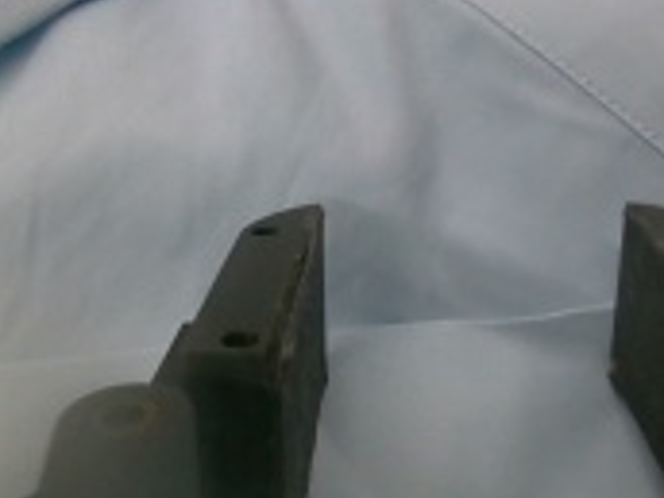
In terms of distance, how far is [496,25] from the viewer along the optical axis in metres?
0.18

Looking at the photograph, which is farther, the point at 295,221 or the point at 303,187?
the point at 303,187

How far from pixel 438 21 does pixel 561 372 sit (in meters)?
0.09

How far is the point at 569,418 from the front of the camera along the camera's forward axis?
0.13 metres

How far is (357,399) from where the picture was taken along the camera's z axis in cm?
14.4

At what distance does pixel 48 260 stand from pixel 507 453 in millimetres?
116

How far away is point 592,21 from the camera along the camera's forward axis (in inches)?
6.79

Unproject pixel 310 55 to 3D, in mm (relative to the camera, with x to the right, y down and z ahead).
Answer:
(-4, -45, 193)

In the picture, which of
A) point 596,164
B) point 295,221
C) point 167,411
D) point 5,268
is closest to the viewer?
point 167,411

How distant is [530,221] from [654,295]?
0.220ft

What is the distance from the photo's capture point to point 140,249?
0.19 metres

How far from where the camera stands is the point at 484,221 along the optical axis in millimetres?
164

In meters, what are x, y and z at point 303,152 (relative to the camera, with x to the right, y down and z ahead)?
(-0.006, -0.021, 0.183)

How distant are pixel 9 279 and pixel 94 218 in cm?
2.3

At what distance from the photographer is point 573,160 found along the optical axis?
16.4 centimetres

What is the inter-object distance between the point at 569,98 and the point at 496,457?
0.08m

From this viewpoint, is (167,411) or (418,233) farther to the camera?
(418,233)

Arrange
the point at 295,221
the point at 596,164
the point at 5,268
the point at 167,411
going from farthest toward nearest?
1. the point at 5,268
2. the point at 596,164
3. the point at 295,221
4. the point at 167,411

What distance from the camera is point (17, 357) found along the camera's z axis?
18.8 centimetres

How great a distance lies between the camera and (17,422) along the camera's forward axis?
182 mm

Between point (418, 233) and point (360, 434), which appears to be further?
point (418, 233)

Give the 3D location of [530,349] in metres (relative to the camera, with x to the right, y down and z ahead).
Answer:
(0.034, 0.017, 0.142)

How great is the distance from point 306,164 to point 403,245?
0.098 ft
